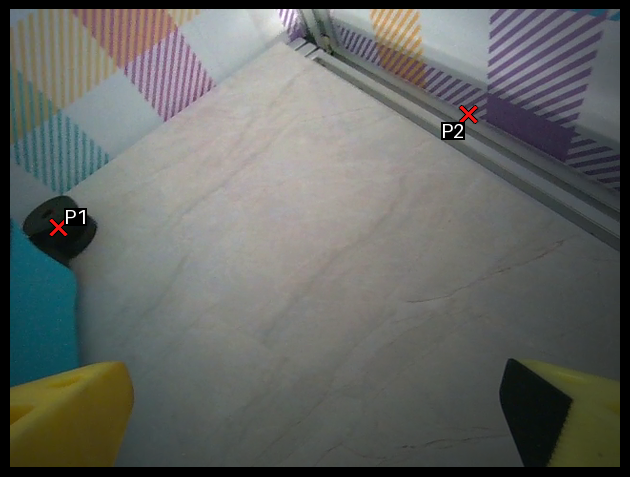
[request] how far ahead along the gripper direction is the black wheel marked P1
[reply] 28.3 centimeters
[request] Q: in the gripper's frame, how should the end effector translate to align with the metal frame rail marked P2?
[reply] right 15.5 centimeters; up 2.0 centimeters
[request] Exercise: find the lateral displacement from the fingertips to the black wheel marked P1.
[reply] left 26.6 centimeters
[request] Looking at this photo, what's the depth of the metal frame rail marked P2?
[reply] 37.1 centimeters
